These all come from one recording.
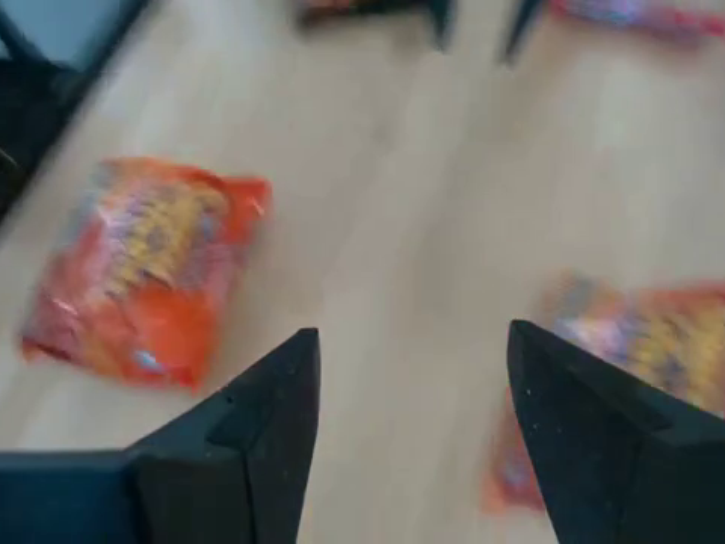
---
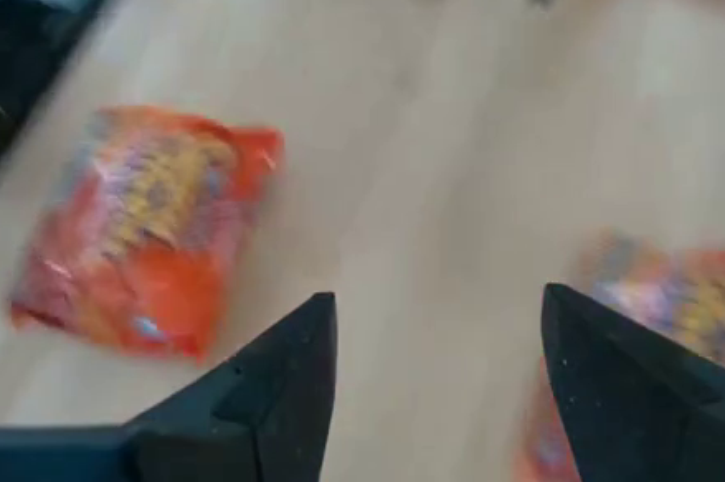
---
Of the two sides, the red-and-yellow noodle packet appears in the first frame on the left.
